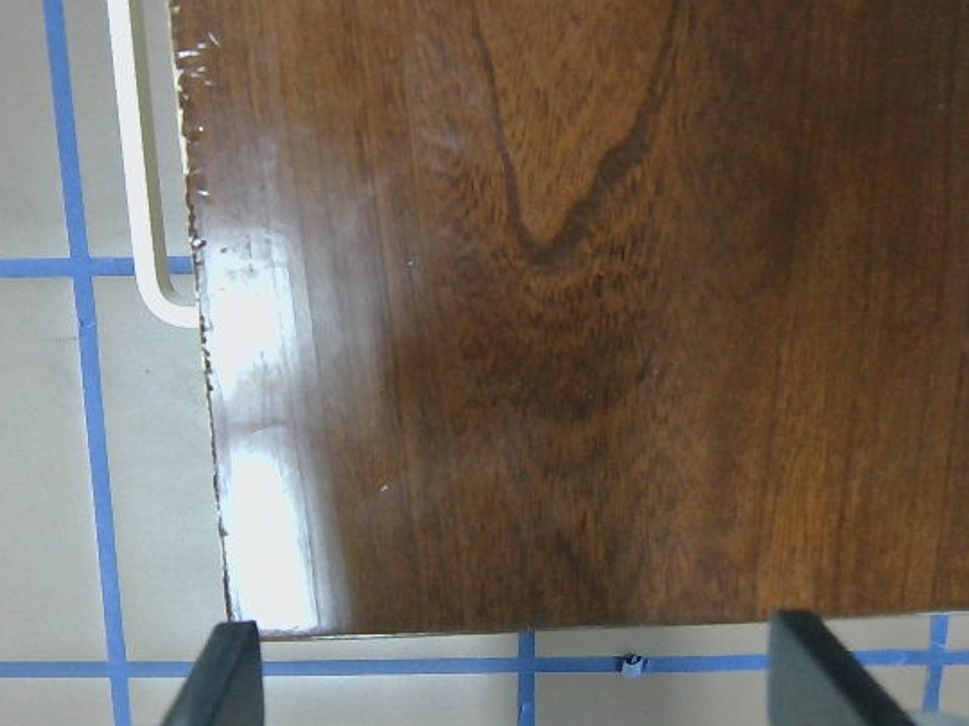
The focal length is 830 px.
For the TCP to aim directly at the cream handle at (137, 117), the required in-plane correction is 11.7 cm to the left and 11.7 cm up.
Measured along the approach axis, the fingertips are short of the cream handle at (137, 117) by 13.3 cm.
